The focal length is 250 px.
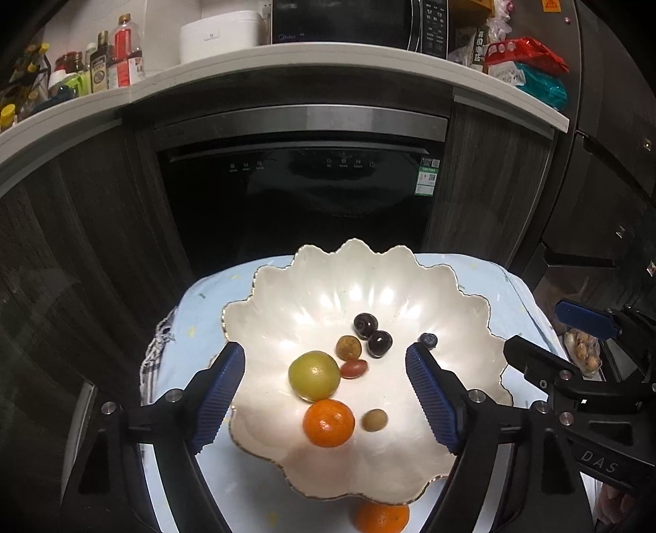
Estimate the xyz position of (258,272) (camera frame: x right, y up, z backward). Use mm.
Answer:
(-70, 8, -260)

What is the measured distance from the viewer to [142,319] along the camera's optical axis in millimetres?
430

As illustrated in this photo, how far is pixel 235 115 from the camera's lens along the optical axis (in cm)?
35.4

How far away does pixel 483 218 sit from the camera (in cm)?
51.4

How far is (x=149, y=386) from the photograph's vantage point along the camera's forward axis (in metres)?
0.221

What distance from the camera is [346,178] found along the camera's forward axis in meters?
0.458

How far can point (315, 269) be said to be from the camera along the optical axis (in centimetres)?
29.8

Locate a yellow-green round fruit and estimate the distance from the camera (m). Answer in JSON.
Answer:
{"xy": [314, 375], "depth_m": 0.201}

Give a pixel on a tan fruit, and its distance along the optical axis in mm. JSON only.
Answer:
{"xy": [374, 419], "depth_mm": 199}

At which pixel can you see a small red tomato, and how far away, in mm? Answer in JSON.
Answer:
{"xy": [354, 368], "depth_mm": 238}

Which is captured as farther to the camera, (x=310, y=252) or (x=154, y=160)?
(x=154, y=160)

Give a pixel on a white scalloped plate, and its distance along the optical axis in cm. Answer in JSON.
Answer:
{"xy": [361, 283], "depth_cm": 31.1}

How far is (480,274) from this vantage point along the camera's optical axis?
35.8cm

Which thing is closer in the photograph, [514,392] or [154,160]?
[514,392]

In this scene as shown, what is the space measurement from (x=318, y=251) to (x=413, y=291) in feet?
0.419

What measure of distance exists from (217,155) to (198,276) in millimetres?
344

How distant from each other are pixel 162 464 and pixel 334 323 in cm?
25.6

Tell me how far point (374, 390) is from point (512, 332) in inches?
8.78

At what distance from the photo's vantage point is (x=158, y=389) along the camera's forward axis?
8.50 inches

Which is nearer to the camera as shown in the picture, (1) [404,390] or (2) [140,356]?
(1) [404,390]

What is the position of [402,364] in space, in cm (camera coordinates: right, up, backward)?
(8.5, -9.2, -25.4)

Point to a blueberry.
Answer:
[429, 339]
